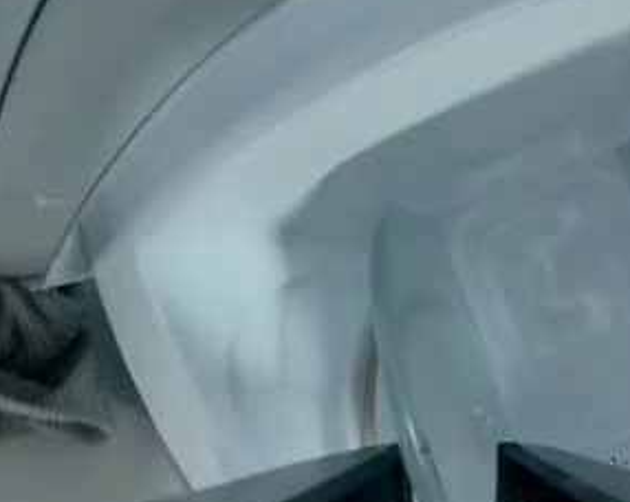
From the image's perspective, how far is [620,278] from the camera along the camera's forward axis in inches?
7.30

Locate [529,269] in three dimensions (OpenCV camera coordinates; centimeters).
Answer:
(17.1, 1.3, 23.0)

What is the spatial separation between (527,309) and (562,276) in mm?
42

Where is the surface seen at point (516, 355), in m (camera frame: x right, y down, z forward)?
(0.167, 0.091, 0.239)

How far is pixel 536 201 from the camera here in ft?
0.73

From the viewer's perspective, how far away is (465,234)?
0.26 metres

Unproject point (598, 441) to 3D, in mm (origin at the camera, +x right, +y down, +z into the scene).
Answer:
(238, 176, 193)

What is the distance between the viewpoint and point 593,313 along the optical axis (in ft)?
0.66

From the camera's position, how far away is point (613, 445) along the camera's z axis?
0.18 meters

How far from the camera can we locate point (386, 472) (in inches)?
2.98

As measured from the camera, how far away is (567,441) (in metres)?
0.21

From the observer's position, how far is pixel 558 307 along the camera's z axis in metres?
0.22

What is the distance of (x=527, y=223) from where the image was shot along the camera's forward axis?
228 mm
